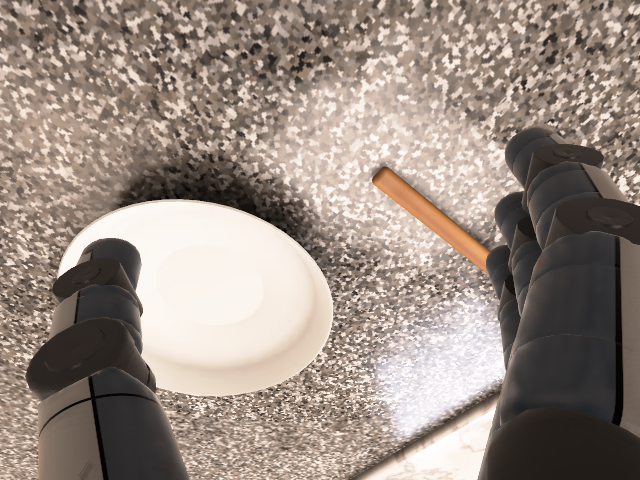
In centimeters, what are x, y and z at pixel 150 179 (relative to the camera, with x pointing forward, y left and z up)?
(33.0, 15.4, 5.5)

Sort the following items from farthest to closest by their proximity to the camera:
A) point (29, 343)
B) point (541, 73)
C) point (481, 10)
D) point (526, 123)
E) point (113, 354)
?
point (29, 343) > point (526, 123) > point (541, 73) > point (481, 10) > point (113, 354)

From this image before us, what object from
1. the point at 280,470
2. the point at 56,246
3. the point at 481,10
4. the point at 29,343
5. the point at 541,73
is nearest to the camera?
the point at 481,10

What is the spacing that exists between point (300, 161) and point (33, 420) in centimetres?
55.8

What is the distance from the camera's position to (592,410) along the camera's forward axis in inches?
1.59

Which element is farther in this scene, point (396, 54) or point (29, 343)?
point (29, 343)

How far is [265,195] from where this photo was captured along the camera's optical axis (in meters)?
0.34

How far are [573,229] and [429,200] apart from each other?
29.4 cm

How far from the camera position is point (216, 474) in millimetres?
640

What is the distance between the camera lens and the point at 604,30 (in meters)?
0.28

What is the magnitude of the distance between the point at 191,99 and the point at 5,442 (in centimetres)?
62.7

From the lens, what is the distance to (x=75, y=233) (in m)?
0.36

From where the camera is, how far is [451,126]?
314 millimetres

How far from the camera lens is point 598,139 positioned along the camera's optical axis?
32.6cm

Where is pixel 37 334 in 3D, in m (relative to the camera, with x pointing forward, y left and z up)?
(0.433, 0.336, -0.112)

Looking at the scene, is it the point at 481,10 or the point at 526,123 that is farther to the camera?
the point at 526,123

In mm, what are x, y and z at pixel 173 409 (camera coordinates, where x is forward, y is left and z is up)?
(528, 212, -246)

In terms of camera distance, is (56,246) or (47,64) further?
(56,246)

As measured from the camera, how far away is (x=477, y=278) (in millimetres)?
411

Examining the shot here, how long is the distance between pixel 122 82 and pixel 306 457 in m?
0.61

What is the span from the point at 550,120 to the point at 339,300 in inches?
10.61

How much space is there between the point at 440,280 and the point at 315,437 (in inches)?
13.89

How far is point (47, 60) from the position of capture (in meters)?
0.28
